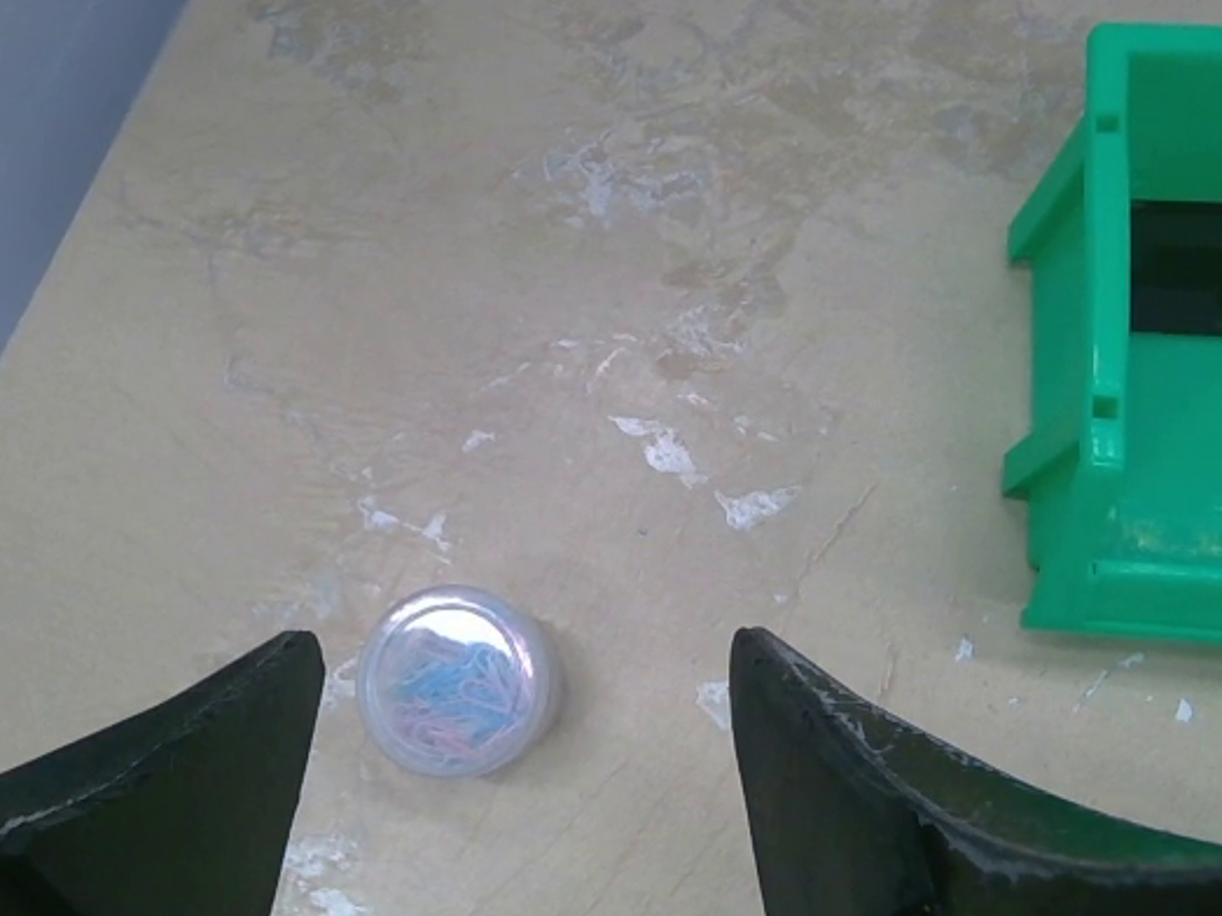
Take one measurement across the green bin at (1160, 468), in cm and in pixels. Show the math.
True size ≈ 18.7 cm
Edges: (1155, 26), (1155, 634)
Apparent size = 634 - 26 = 608 px
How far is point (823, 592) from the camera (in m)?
0.322
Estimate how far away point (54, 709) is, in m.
0.352
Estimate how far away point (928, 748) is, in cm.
9.4
